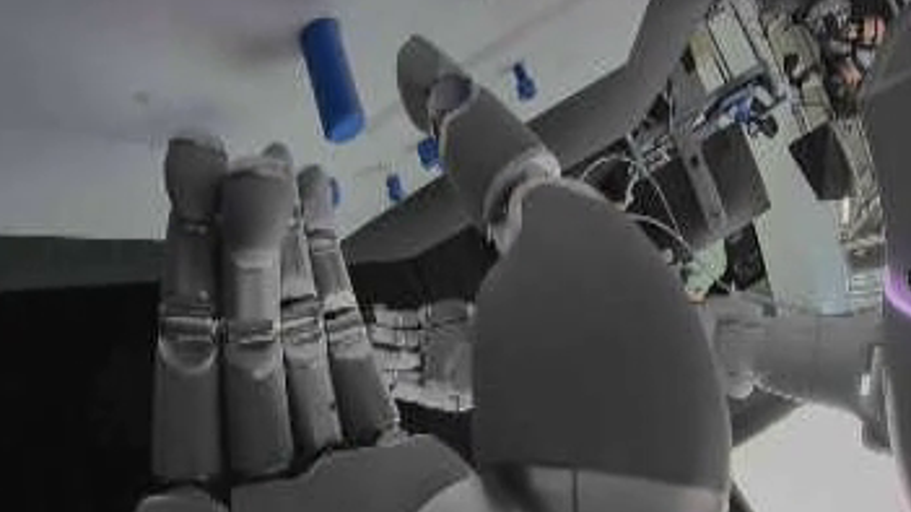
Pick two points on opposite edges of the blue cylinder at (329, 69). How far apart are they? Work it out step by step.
Real span ≈ 4.1 cm
Opposite edges: (317, 22), (347, 138)
Span in the image = √((347 − 317)² + (138 − 22)²) = 120 px
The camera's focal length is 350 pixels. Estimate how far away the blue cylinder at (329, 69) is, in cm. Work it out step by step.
Distance = focal length × real span / span in the image = 350 × 4.1 / 120 = 12.0 cm
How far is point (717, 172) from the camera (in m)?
1.006
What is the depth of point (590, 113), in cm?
42.0
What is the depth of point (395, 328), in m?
0.365
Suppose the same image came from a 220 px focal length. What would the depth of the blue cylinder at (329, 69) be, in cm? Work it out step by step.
Distance = focal length × real span / span in the image = 220 × 4.1 / 120 = 7.5 cm
